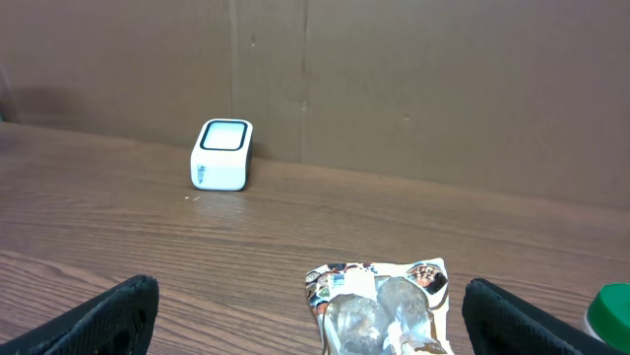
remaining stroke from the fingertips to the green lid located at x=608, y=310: 4.0 in
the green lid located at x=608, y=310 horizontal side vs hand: right
